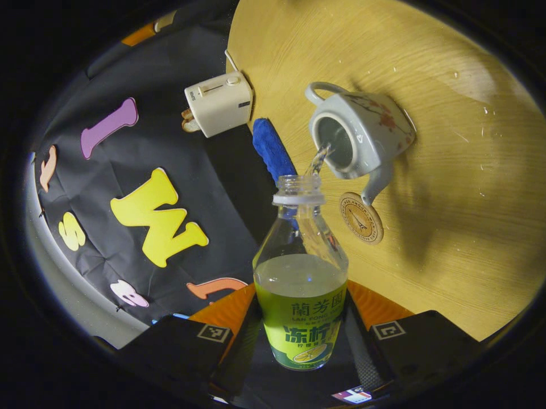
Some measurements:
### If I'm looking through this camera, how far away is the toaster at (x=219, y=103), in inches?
around 12.7 inches

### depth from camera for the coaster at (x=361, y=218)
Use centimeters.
around 24.0 centimeters

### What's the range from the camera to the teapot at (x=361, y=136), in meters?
around 0.084 meters

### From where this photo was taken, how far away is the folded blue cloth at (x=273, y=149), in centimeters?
around 43.3 centimeters

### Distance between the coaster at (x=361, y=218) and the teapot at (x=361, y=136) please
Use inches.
around 7.4 inches

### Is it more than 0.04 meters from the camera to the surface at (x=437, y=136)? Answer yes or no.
yes

